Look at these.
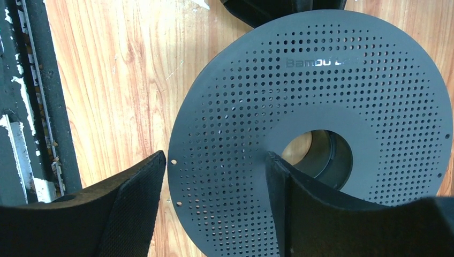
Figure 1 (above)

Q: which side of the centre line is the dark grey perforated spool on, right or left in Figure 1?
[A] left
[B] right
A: [B]
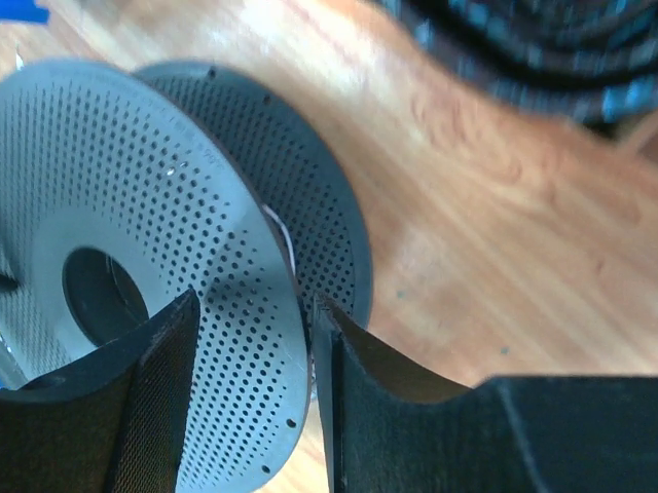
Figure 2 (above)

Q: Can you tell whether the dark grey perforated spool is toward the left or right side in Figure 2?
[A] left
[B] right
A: [A]
